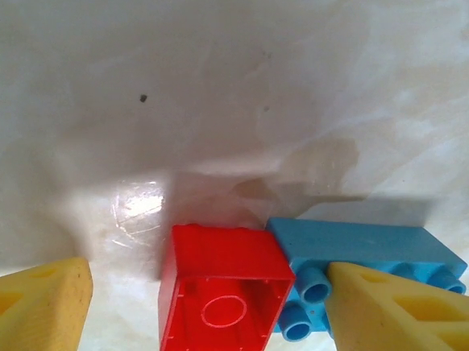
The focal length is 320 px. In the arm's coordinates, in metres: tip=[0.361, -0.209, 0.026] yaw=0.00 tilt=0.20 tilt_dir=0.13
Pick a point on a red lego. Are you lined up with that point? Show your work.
Red lego: pixel (222, 286)
Where the gripper would land: (208, 276)
Offset right in the image ≈ 0.002 m
Offset up in the image ≈ 0.003 m
Image right, in the arm's axes = (cos(yaw), sin(yaw)) = (cos(0.00), sin(0.00)) = (1.000, 0.000)
Image up, in the arm's axes = (-sin(yaw), cos(yaw)) = (0.000, 1.000)
Move = offset right · image right + offset up · image up = 0.002 · (1.000, 0.000) + 0.003 · (0.000, 1.000) = (0.002, 0.003) m
New position = tip + move = (0.361, -0.209) + (0.002, 0.003) = (0.363, -0.206) m
Length of the move = √(0.002² + 0.003²) = 0.004 m
Lined up (within 0.02 m)? 0.004 < 0.02, so yes
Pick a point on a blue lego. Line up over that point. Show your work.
Blue lego: pixel (365, 250)
Where the gripper would land: (208, 276)
Offset right in the image ≈ 0.049 m
Offset up in the image ≈ 0.004 m
Image right, in the arm's axes = (cos(yaw), sin(yaw)) = (cos(0.00), sin(0.00)) = (1.000, 0.000)
Image up, in the arm's axes = (-sin(yaw), cos(yaw)) = (0.000, 1.000)
Move = offset right · image right + offset up · image up = 0.049 · (1.000, 0.000) + 0.004 · (0.000, 1.000) = (0.049, 0.004) m
New position = tip + move = (0.361, -0.209) + (0.049, 0.004) = (0.410, -0.205) m
Length of the move = √(0.049² + 0.004²) = 0.049 m
Already lined up (within 0.02 m)? 0.049 ≥ 0.02, so no
